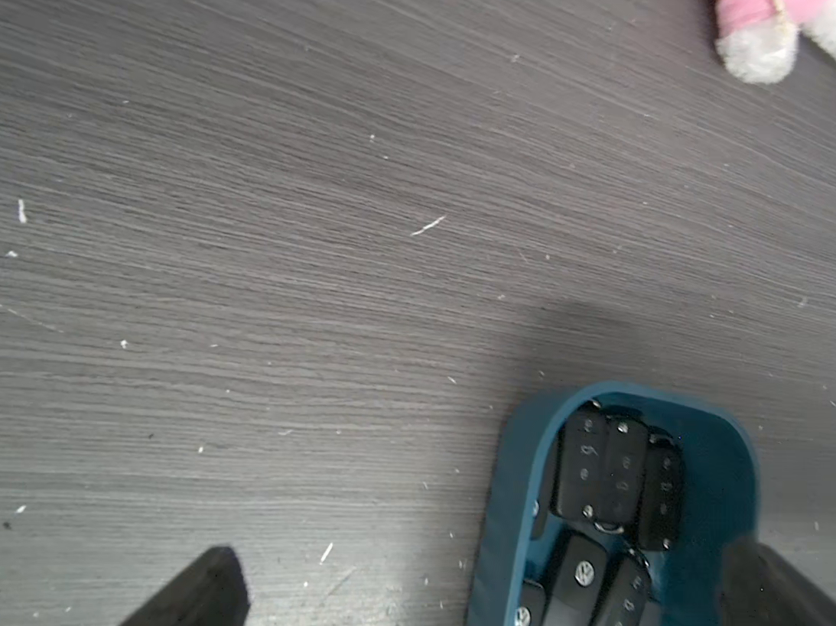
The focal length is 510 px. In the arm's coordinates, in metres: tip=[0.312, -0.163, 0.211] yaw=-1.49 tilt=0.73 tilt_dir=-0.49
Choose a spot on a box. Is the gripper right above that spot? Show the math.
Box: pixel (494, 558)
Where the gripper would land: (312, 437)
Error right in the picture ≈ 0.088 m
Error up in the picture ≈ -0.058 m
Picture right, in the arm's axes = (cos(yaw), sin(yaw)) = (cos(-1.49), sin(-1.49)) = (0.081, -0.997)
Picture up, in the arm's axes = (-sin(yaw), cos(yaw)) = (0.997, 0.081)
Move = error right × picture right + error up × picture up = 0.088 × (0.081, -0.997) + (-0.058) × (0.997, 0.081) = (-0.051, -0.092) m
Goal = tip + move = (0.312, -0.163) + (-0.051, -0.092) = (0.261, -0.255) m
Distance to move = √((-0.051)² + (-0.092)²) = 0.105 m
Lined up (within 0.02 m)? 0.105 ≥ 0.02, so no
